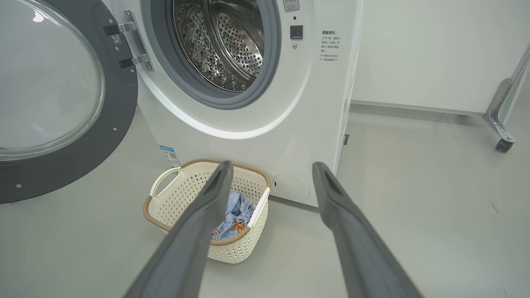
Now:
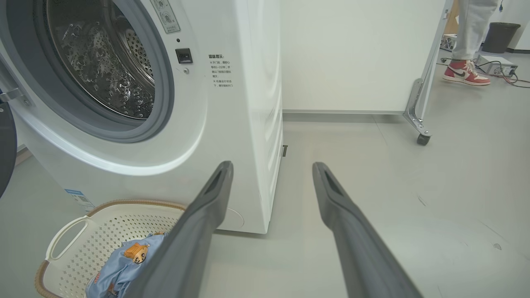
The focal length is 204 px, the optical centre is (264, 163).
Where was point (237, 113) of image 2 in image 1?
[334, 86]
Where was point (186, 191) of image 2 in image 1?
[265, 157]
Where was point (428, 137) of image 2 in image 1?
[510, 144]
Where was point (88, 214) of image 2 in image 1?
[181, 166]
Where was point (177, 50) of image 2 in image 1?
[291, 27]
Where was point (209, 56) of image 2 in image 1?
[323, 32]
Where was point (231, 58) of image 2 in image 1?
[342, 34]
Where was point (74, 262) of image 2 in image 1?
[167, 202]
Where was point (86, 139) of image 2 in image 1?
[189, 103]
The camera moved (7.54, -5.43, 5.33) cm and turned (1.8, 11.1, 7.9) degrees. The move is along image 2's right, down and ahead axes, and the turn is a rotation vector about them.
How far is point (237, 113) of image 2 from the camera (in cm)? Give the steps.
Same point in image 1: (334, 86)
Lens distortion: small
Corrected for the turn = (334, 86) rotated by (-1.8, -11.1, -7.9) degrees = (282, 90)
Parallax in x = 282 - 237 = 45 px
Pixels from centre = 282 - 264 = 18 px
Depth = (focal length · move right - pixels from centre · move ahead) / parallax = (204 · 7.54 - 18 · 5.33) / 45 = (1538.16 - 95.94) / 45 = 1442.22 / 45 = 32.0 cm
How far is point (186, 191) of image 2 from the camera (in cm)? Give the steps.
Same point in image 1: (265, 157)
Lens distortion: small
Corrected for the turn = (265, 157) rotated by (-1.8, -11.1, -7.9) degrees = (225, 166)
Parallax in x = 225 - 186 = 39 px
Pixels from centre = 225 - 264 = -39 px
Depth = (focal length · move right - pixels from centre · move ahead) / parallax = (204 · 7.54 - (-39) · 5.33) / 39 = (1538.16 - (-207.87)) / 39 = 1746.03 / 39 = 44.8 cm
